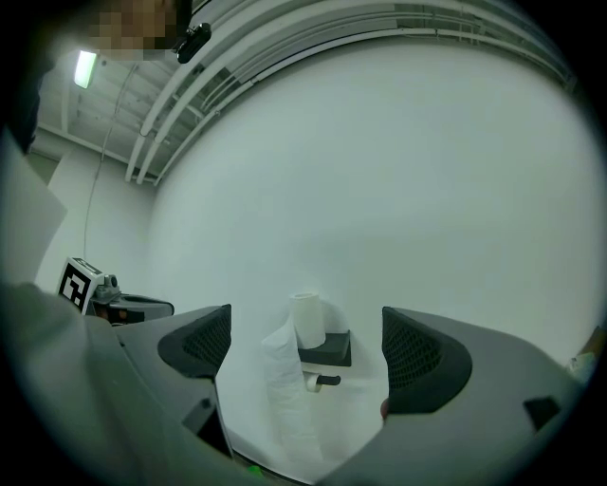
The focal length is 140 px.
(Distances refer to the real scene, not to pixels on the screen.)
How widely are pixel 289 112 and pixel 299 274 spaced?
2.199ft

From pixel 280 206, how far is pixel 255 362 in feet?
1.608

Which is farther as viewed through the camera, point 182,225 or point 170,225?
point 170,225

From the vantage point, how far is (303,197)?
38.9cm

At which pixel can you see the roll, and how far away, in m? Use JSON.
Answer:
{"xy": [306, 319], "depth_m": 0.258}

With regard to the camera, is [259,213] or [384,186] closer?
[384,186]

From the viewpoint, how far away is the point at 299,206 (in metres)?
0.388

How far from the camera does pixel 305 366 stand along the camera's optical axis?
0.291 metres

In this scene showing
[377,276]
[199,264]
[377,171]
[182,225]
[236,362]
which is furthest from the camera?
[182,225]

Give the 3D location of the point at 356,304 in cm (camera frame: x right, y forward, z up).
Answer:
(11.4, 28.2, -14.0)

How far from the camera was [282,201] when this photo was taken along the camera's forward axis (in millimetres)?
417

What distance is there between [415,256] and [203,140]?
1.543 meters

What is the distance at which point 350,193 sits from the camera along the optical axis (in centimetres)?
33.3

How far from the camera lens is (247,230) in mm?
457

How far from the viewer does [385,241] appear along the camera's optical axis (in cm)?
28.1

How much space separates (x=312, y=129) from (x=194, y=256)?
739 mm

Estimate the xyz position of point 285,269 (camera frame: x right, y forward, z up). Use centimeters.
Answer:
(-4.5, 36.8, -7.9)

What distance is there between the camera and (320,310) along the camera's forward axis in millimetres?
274
